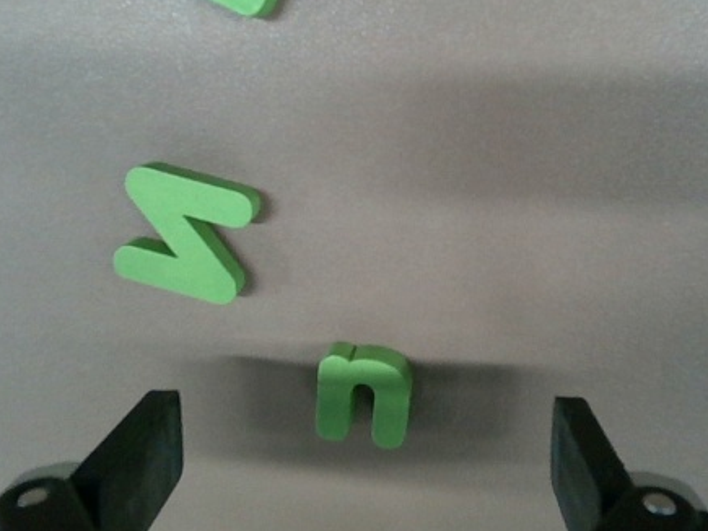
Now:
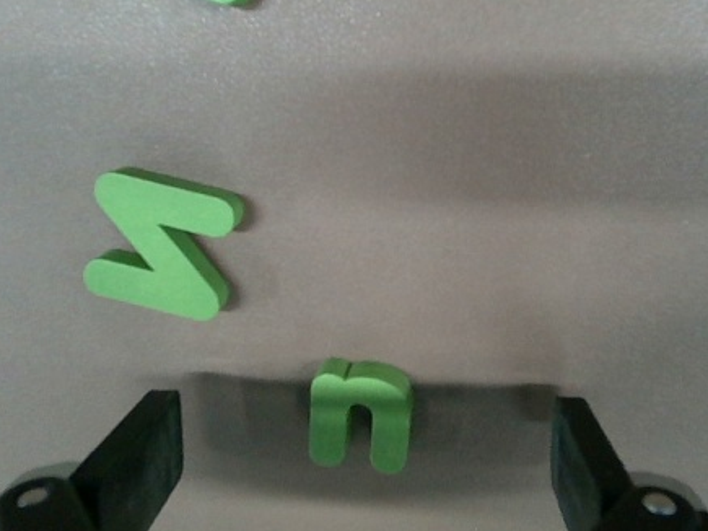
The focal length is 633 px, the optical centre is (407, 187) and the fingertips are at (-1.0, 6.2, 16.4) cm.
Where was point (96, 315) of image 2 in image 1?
[123, 296]
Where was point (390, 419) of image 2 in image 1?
[390, 399]
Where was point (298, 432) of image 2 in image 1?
[306, 408]
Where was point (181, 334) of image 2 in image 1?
[200, 317]
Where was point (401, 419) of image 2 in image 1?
[401, 398]
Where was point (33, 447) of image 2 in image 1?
[61, 419]
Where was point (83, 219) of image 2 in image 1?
[113, 208]
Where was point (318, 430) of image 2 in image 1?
[323, 407]
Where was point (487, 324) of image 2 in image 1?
[482, 313]
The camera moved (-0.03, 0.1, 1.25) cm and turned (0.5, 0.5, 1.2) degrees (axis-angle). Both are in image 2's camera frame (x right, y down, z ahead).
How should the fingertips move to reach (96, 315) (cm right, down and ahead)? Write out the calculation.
In image 1: (123, 296)
Lens distortion: small
Without the rotation = (123, 296) rotated by (-0.5, -0.5, -1.2) degrees = (118, 308)
Shift in x = 118 - 96 = 22 px
Pixels from centre = 118 - 407 = -289 px
Depth = (focal length · move right - pixels from centre · move ahead) / shift = (633 · (-0.03) - (-289) · 1.25) / 22 = (-18.99 - (-361.25)) / 22 = 342.26 / 22 = 15.6 cm
Right of the camera = (x - centre x) · depth / focal length = (96 - 407) · 15.6 / 633 = -7.7 cm
Down from the camera = (y - centre y) · depth / focal length = (315 - 187) · 15.6 / 633 = 3.2 cm
From the fingertips = (right, down, depth) - fingertips = (-7.7, 3.2, 15.6) - (-1.0, 6.2, 16.4) = (-6.7, -3.0, -0.8) cm
Between the fingers? no
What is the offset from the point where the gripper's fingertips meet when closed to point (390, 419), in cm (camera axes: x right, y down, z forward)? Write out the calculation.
In image 1: (390, 399)
Lens distortion: small, but the shift is too small to rely on once the turn is undone
Estimated depth ≈ 14.5 cm
Right of the camera = (x - centre x) · depth / focal length = (390 - 407) · 14.5 / 633 = -0.4 cm
Down from the camera = (y - centre y) · depth / focal length = (419 - 187) · 14.5 / 633 = 5.3 cm
From the fingertips = (right, down, depth) - fingertips = (-0.4, 5.3, 14.5) - (-1.0, 6.2, 16.4) = (0.6, -0.9, -1.9) cm
Between the fingers? maybe
